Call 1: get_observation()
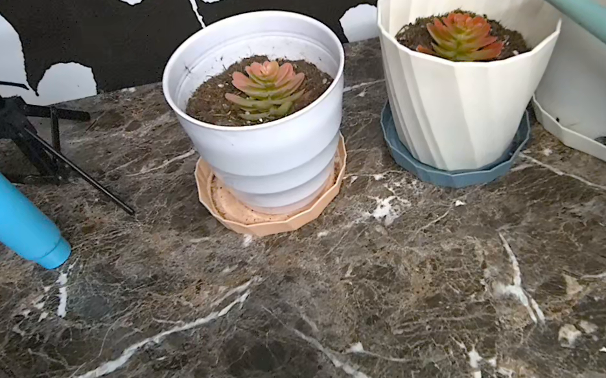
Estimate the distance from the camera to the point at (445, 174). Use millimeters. ~357 millimeters.
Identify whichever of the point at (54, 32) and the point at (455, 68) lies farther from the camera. The point at (54, 32).
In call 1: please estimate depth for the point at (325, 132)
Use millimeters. ~315 millimeters.
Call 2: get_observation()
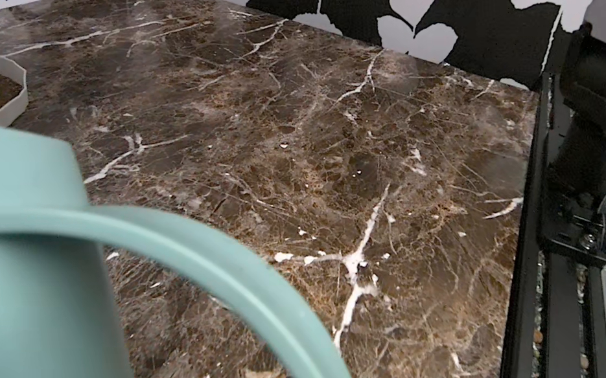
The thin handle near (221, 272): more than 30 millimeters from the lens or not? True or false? True.
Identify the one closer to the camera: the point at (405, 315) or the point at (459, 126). The point at (405, 315).
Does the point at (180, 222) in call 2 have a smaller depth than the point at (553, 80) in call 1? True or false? True.
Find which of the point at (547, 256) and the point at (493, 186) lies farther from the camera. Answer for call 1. The point at (493, 186).
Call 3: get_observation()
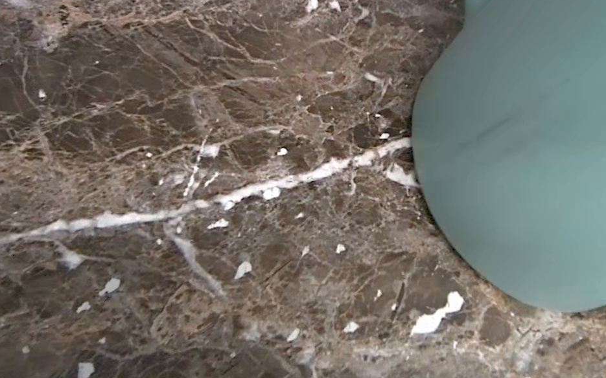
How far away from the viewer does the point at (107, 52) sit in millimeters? ~232 millimeters.
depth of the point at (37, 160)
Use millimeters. ~214 millimeters.
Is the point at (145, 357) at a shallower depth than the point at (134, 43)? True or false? True.
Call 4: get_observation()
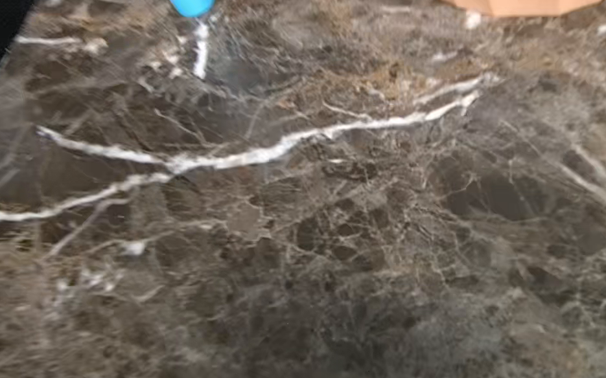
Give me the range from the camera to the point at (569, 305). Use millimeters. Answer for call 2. ~301 millimeters.
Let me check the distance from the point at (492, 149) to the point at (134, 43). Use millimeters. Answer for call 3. ~184 millimeters.
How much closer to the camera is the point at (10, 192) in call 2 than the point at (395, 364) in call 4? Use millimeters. 67 millimeters.
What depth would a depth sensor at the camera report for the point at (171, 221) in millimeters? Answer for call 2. ~82 millimeters.
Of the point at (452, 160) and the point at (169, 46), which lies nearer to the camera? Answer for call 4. The point at (452, 160).
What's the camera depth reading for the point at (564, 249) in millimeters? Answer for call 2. ~334 millimeters.
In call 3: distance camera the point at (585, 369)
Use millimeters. ~201 millimeters.
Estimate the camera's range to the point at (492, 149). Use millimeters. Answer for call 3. ~158 millimeters.
